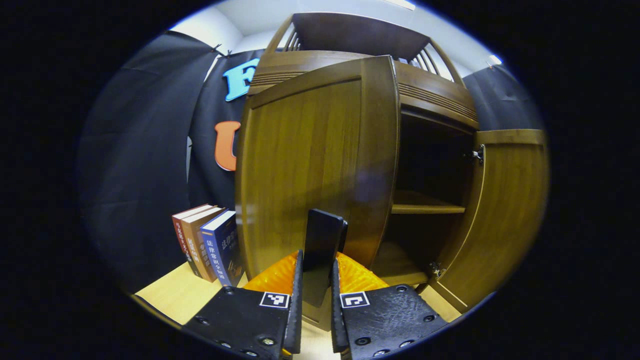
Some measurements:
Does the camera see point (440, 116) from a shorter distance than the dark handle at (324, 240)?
No

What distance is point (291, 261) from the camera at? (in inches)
Around 4.5 in

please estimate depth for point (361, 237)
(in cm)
Around 12.9 cm

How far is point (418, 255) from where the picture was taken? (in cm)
Around 44.0 cm

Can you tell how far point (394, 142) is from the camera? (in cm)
Around 10.8 cm

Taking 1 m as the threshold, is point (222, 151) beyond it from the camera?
No

